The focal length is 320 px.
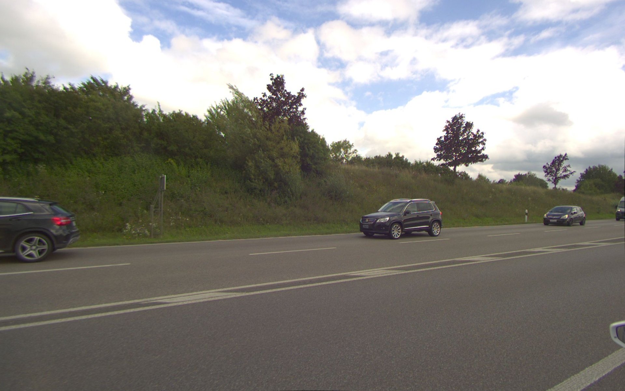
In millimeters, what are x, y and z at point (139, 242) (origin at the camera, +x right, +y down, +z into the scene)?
(-5853, 1437, 10676)

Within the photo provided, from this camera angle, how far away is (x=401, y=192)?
26.0 m

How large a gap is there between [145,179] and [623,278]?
17.9m

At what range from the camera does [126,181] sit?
50.9 ft

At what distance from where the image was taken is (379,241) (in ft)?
38.6

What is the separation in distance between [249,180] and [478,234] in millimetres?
12090

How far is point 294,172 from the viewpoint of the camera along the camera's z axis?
20.1 m

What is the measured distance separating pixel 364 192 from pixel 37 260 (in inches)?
780

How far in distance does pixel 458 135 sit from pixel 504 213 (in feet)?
28.4

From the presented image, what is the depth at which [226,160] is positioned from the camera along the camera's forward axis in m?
20.4

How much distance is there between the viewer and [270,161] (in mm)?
19201

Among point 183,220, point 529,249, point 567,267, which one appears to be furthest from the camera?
point 183,220

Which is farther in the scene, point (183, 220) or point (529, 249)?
point (183, 220)

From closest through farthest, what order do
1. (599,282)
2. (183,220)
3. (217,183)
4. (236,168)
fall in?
(599,282) → (183,220) → (217,183) → (236,168)

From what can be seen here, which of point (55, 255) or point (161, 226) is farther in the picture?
point (161, 226)

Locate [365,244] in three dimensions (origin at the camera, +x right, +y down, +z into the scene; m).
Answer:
(1.71, 1.54, 10.93)

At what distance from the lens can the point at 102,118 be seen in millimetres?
16603

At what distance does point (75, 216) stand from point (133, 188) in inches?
305

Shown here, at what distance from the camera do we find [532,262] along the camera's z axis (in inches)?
316

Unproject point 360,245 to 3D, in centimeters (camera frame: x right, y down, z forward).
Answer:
(153, 153, 1072)

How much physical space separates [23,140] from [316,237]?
14069 mm

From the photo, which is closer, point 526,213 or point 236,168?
point 236,168

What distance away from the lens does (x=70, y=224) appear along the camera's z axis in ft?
27.0
